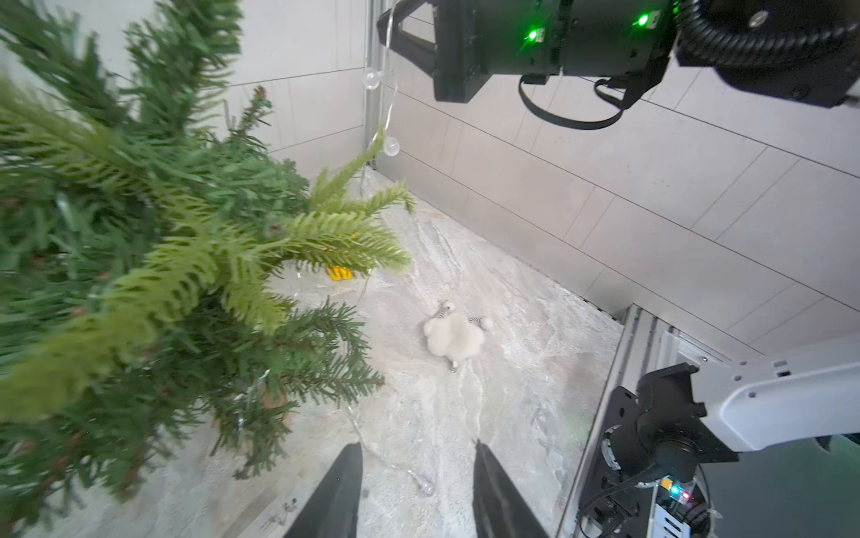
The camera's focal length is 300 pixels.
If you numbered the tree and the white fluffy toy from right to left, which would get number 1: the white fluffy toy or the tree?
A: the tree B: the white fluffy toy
B

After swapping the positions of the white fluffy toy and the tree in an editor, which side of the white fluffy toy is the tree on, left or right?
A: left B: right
B

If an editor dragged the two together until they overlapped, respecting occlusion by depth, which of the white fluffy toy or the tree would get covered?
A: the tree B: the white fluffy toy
B

